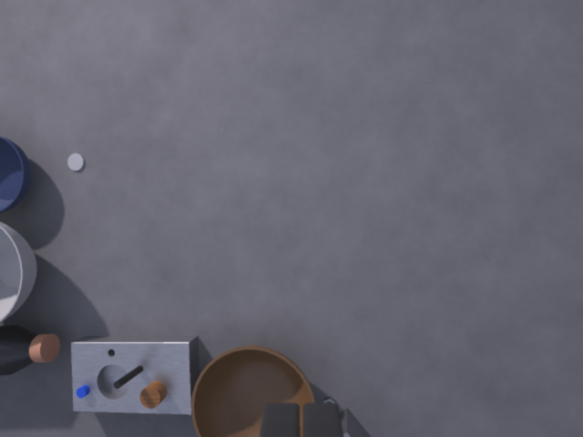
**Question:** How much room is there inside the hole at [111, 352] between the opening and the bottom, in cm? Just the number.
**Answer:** 0.9

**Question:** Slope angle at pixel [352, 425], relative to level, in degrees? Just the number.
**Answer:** 90

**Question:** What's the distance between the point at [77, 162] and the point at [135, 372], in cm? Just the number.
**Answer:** 24.9

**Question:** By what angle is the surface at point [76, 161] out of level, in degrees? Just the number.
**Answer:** 0

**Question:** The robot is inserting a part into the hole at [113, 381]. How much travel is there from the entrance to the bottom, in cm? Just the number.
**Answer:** 1.0

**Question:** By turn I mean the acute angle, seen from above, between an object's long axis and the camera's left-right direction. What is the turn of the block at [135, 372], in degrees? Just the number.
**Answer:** 2

